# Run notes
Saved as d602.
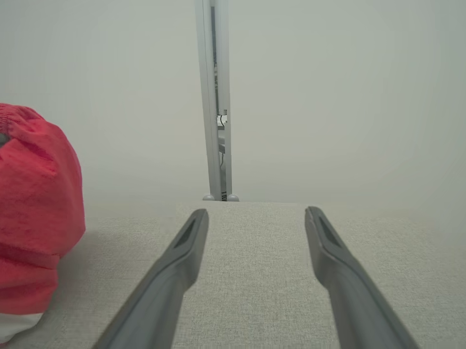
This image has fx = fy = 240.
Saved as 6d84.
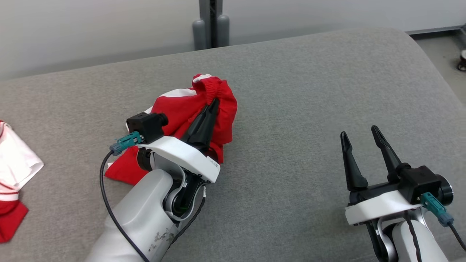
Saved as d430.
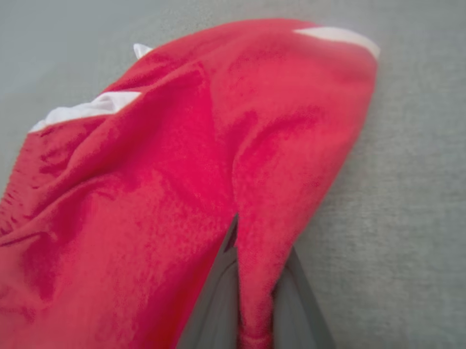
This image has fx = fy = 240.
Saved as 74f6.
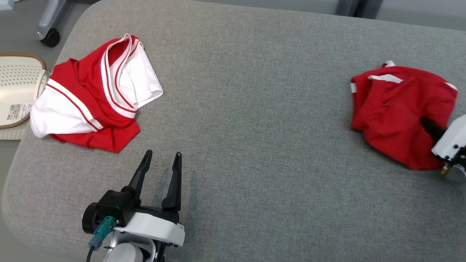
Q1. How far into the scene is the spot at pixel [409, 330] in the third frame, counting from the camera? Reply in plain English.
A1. It's roughly 7.4 centimeters from the lens.

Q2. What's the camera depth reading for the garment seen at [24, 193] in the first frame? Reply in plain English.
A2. The depth is 18.3 centimeters.

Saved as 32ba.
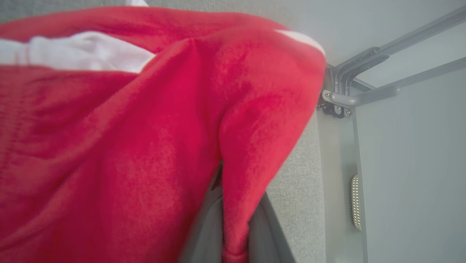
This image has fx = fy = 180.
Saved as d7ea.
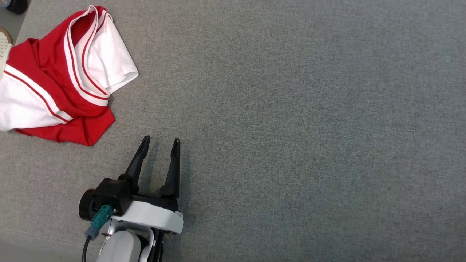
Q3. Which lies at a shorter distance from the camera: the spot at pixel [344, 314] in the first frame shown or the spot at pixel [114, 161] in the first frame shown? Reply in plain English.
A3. The spot at pixel [344, 314] in the first frame shown.

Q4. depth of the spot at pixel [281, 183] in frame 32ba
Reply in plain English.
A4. 17.6 centimeters, roughly.

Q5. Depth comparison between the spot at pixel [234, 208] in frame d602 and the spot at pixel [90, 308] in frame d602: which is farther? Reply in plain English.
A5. The spot at pixel [234, 208] in frame d602, by depth.

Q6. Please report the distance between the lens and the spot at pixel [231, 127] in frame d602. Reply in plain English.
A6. It's about 67.4 centimeters away.

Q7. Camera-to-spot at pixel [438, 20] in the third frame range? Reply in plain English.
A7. It's about 10.7 centimeters away.

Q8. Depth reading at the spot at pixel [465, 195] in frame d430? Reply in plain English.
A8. 7.9 centimeters or so.

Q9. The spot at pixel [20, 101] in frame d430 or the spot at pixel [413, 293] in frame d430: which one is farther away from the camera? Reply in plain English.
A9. The spot at pixel [20, 101] in frame d430, by depth.

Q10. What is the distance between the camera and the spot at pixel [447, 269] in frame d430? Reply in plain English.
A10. Its depth is about 7.5 centimeters.

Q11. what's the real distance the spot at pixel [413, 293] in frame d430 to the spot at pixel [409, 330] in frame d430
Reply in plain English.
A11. About 1.2 centimeters.

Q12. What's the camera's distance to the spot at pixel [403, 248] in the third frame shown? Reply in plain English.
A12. I'd say 8.2 centimeters.

